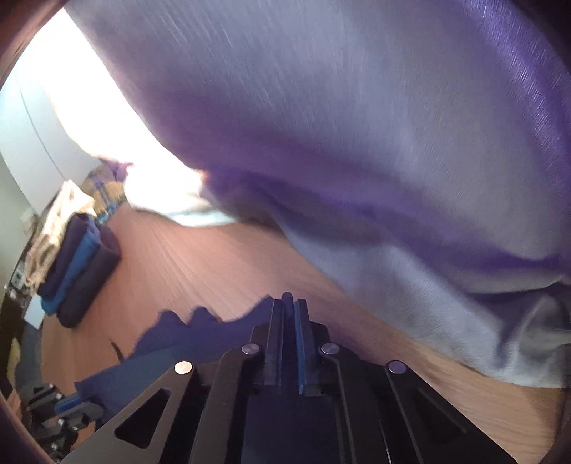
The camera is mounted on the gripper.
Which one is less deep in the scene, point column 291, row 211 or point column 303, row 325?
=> point column 303, row 325
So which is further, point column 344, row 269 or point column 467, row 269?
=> point column 344, row 269
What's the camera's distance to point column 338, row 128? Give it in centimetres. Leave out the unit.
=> 6.3
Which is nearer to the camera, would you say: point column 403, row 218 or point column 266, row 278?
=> point column 403, row 218
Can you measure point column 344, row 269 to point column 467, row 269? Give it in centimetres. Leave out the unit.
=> 9.3
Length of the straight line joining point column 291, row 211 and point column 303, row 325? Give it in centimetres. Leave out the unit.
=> 11.8
